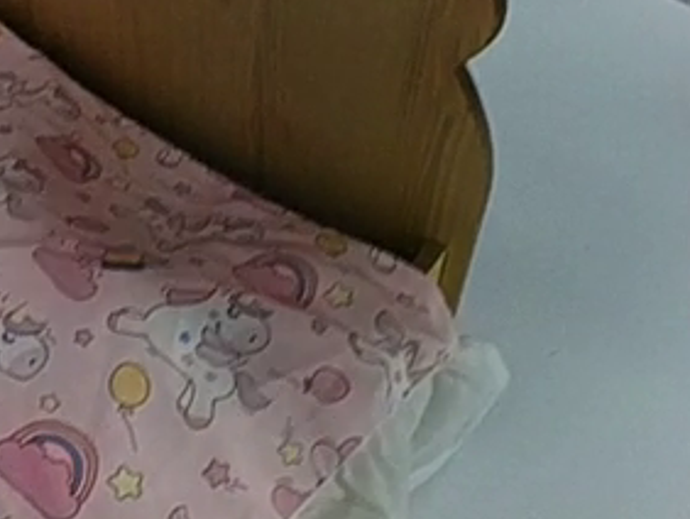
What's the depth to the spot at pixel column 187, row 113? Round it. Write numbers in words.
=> Forty-three centimetres
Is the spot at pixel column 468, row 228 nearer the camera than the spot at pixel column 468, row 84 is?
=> No
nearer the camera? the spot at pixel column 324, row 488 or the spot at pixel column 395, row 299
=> The spot at pixel column 324, row 488
